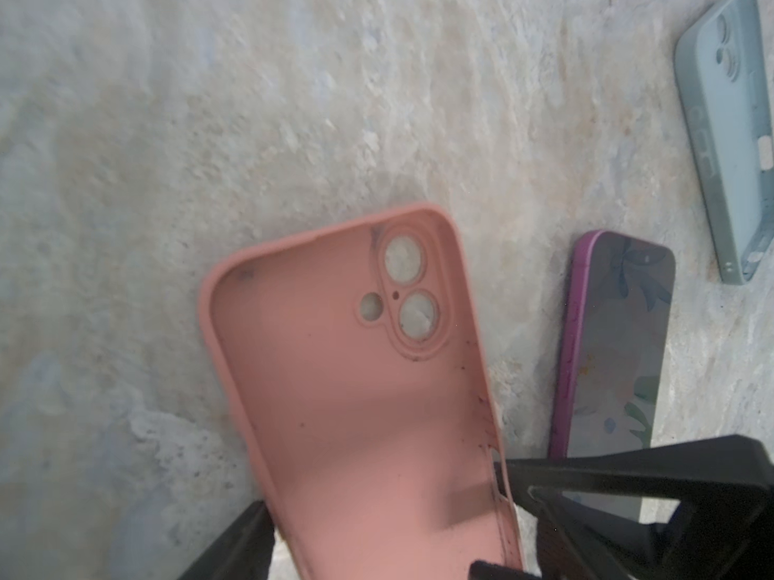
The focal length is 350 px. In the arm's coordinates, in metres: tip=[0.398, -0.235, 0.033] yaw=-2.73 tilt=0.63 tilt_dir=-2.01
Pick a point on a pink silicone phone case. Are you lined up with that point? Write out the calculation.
Pink silicone phone case: at (362, 413)
Spot straight below the gripper: (370, 485)
Offset right in the picture ≈ -0.002 m
Offset up in the picture ≈ 0.022 m
Picture right, in the arm's axes = (cos(yaw), sin(yaw)) = (cos(-2.73), sin(-2.73)) = (-0.916, -0.400)
Picture up, in the arm's axes = (-sin(yaw), cos(yaw)) = (0.400, -0.916)
Move = offset right × picture right + offset up × picture up = -0.002 × (-0.916, -0.400) + 0.022 × (0.400, -0.916) = (0.011, -0.019) m
Target = tip + move = (0.398, -0.235) + (0.011, -0.019) = (0.409, -0.254) m
Length of the move = √(0.011² + (-0.019)²) = 0.022 m
Lined up (within 0.02 m)? 0.022 ≥ 0.02, so no
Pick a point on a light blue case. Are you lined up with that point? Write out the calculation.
Light blue case: at (720, 52)
Spot straight below the gripper: (370, 485)
Offset right in the picture ≈ 0.217 m
Offset up in the picture ≈ 0.184 m
Picture right, in the arm's axes = (cos(yaw), sin(yaw)) = (cos(-2.73), sin(-2.73)) = (-0.916, -0.400)
Picture up, in the arm's axes = (-sin(yaw), cos(yaw)) = (0.400, -0.916)
Move = offset right × picture right + offset up × picture up = 0.217 × (-0.916, -0.400) + 0.184 × (0.400, -0.916) = (-0.125, -0.255) m
Target = tip + move = (0.398, -0.235) + (-0.125, -0.255) = (0.273, -0.490) m
Length of the move = √((-0.125)² + (-0.255)²) = 0.284 m
Lined up (within 0.02 m)? 0.284 ≥ 0.02, so no
